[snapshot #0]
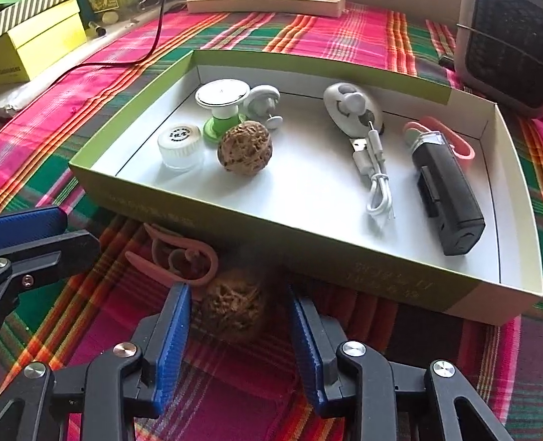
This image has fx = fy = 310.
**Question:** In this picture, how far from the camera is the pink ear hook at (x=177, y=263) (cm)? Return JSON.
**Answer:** {"estimate_cm": 13.2}

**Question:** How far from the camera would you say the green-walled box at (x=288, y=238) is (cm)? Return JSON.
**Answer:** {"estimate_cm": 11.7}

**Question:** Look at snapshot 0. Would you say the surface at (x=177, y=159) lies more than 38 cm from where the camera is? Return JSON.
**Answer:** {"estimate": false}

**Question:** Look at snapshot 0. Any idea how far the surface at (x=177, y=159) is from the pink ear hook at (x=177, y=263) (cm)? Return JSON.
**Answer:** {"estimate_cm": 6.9}

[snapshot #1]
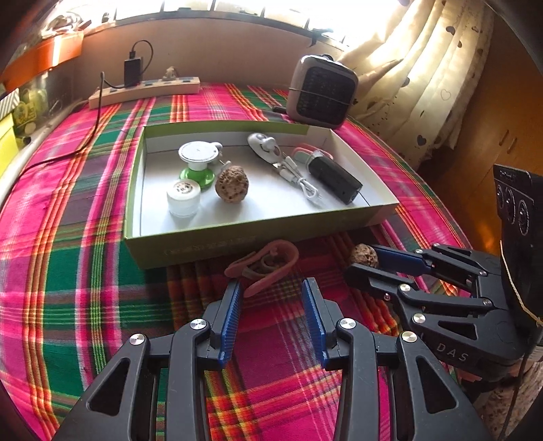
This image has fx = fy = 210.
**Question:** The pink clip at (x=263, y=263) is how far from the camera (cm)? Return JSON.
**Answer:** {"estimate_cm": 13.4}

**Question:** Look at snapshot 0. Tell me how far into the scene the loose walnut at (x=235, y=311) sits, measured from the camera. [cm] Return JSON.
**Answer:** {"estimate_cm": 10.8}

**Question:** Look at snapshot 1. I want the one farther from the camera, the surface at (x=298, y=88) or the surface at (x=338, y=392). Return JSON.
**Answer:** {"estimate": "surface at (x=298, y=88)"}

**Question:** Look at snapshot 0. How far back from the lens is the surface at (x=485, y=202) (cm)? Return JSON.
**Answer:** {"estimate_cm": 15.8}

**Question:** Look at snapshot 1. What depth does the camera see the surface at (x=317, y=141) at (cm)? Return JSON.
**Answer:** {"estimate_cm": 27.2}

